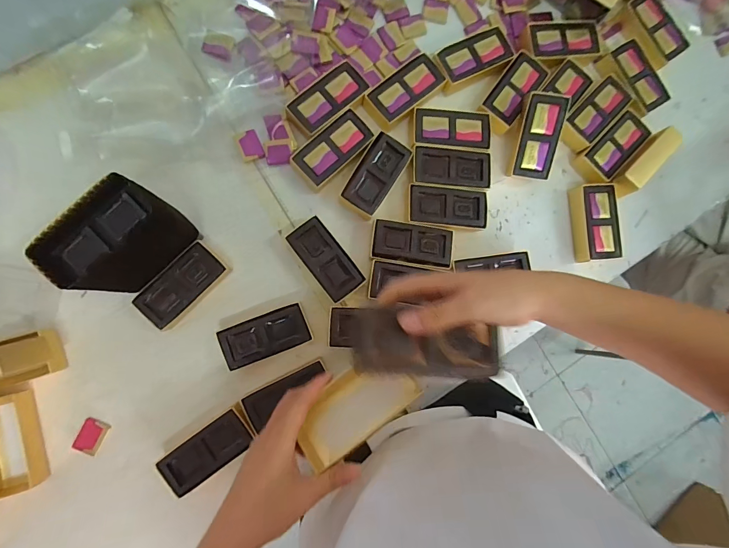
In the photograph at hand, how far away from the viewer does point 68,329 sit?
1.518ft

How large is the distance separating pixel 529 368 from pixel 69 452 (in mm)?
1297

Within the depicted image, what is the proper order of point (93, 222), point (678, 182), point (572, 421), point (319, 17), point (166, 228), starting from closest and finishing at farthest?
point (93, 222) < point (166, 228) < point (319, 17) < point (678, 182) < point (572, 421)

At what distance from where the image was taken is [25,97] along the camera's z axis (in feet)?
1.531

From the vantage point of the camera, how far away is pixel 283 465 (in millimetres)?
275

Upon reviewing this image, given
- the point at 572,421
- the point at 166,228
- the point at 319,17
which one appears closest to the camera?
the point at 166,228

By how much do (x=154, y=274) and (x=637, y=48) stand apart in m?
0.798

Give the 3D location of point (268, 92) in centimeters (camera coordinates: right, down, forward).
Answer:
(-13.8, -26.0, 50.9)

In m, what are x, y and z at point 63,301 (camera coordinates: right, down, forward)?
(-0.393, 0.036, 0.462)

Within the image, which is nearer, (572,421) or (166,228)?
(166,228)

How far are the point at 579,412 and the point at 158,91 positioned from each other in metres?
1.533

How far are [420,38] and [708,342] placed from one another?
533 mm

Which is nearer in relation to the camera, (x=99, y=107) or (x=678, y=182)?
(x=99, y=107)

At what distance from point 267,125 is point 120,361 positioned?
1.235 feet

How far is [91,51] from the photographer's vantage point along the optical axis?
1.593 feet

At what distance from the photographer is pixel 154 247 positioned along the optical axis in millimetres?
429

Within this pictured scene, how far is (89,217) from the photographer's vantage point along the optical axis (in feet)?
1.155

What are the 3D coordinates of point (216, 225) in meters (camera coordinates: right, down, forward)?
(-0.206, -0.068, 0.495)

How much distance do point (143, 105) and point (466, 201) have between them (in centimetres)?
47.0

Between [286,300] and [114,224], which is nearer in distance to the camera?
[114,224]

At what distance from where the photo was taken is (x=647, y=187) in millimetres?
569

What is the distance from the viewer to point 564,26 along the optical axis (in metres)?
0.544

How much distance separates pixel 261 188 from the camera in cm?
50.4
